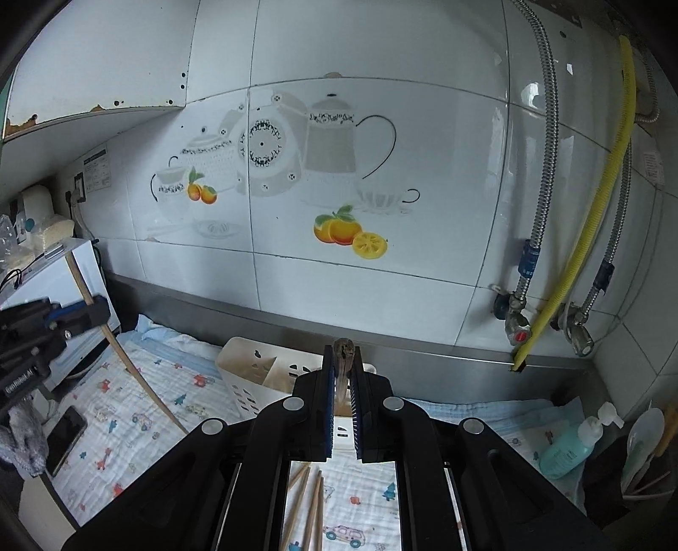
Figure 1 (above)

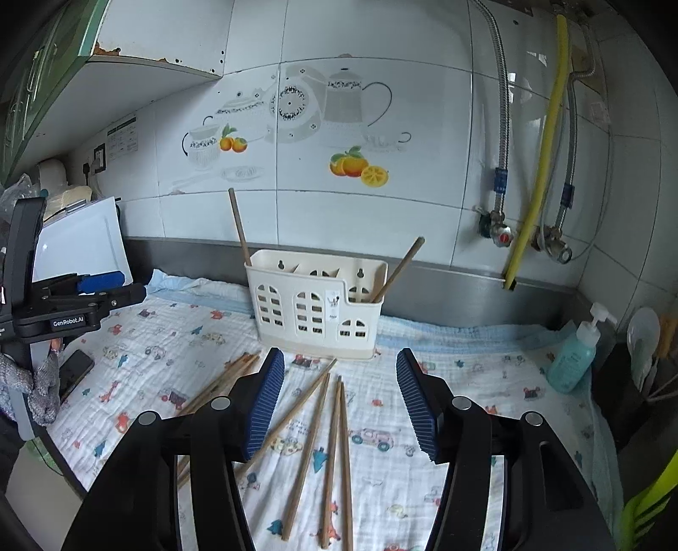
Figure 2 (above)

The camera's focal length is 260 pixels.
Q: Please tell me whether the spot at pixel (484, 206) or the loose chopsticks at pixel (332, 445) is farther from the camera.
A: The spot at pixel (484, 206)
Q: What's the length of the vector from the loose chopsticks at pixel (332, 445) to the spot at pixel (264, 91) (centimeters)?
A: 55.5 centimetres
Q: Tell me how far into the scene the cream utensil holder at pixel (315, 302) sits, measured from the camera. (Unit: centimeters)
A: 34.4 centimetres
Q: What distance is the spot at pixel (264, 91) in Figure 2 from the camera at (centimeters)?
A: 35.5 centimetres
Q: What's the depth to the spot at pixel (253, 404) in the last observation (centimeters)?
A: 7.9 centimetres
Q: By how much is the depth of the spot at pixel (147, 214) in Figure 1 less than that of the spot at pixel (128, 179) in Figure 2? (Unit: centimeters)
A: 8.6 centimetres
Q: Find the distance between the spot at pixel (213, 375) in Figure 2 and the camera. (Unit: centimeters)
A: 34.0 centimetres
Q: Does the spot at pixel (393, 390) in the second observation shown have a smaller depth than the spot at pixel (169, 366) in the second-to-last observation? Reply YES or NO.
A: YES
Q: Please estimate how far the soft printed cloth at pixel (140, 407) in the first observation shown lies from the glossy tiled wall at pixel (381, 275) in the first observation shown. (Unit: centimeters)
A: 48.2 centimetres
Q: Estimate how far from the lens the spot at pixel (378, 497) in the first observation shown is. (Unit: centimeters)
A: 26.7 centimetres
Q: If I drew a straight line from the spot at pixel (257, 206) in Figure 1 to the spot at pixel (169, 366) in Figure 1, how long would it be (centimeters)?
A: 36.9 centimetres
